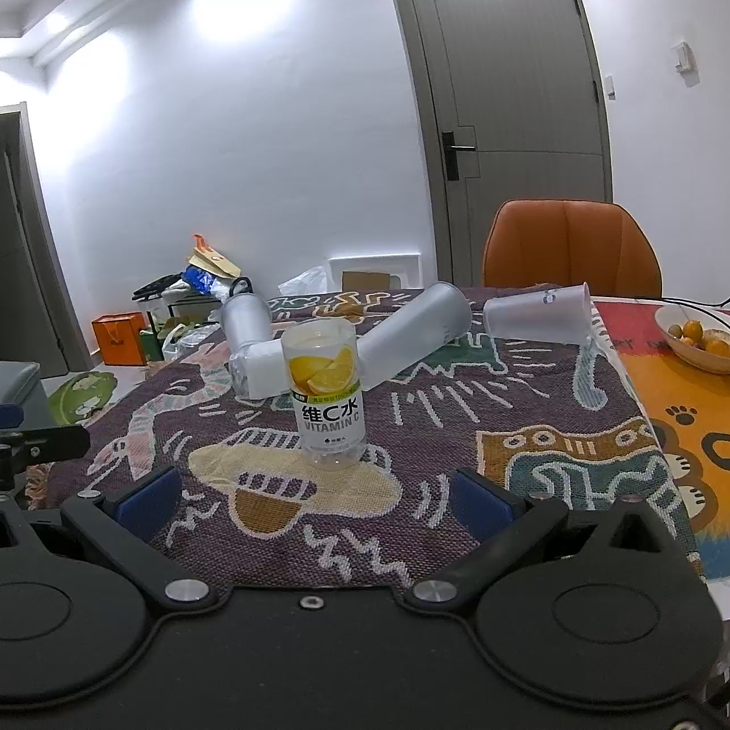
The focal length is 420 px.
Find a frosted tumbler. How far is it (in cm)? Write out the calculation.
Position in the image: (436, 317)
Opposite edges: (395, 312), (423, 358)
Apparent size = sqrt((423 - 395)^2 + (358 - 312)^2) = 54 px
Real size: about 6.6 cm
Depth = focal length * real size / apparent size = 420 * 6.6 / 54 = 51.3 cm
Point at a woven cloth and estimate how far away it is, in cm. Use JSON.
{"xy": [540, 417], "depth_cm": 36.8}
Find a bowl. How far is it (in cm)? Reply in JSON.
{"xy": [669, 314], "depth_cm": 46.7}
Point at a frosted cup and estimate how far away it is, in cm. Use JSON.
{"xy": [559, 314], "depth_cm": 46.0}
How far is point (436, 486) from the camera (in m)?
0.326
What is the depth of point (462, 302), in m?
0.514
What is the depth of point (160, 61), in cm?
174.0
